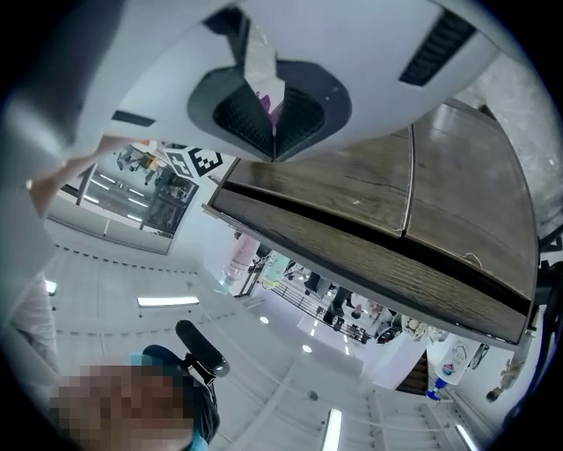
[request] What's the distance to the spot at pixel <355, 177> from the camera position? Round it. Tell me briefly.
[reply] About 19 cm from the camera.
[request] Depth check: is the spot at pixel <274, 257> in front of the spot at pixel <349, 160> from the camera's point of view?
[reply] nope
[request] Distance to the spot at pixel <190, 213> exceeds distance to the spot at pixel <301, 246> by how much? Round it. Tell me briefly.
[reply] Approximately 316 cm.
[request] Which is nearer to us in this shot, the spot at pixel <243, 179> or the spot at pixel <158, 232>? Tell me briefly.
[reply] Looks like the spot at pixel <243, 179>.
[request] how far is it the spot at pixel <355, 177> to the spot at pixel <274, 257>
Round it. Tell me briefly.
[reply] About 47 cm, straight-line.
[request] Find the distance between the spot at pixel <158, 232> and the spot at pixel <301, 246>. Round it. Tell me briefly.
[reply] 419 cm or so.
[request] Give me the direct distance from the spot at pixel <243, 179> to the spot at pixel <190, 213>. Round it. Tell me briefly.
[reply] approx 387 cm
